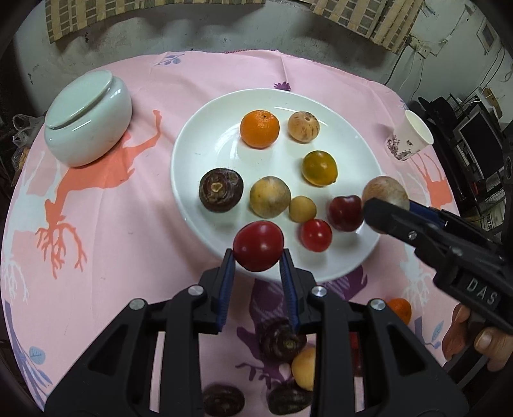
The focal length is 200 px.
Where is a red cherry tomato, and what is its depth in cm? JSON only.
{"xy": [258, 246], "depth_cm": 10.8}
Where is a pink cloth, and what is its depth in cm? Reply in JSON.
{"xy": [96, 225], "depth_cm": 16.0}
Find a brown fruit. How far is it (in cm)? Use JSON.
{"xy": [385, 192], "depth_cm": 11.4}
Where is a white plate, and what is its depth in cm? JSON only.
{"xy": [205, 138], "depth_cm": 21.6}
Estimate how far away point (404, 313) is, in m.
0.154
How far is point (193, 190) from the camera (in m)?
0.185
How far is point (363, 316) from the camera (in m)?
0.065
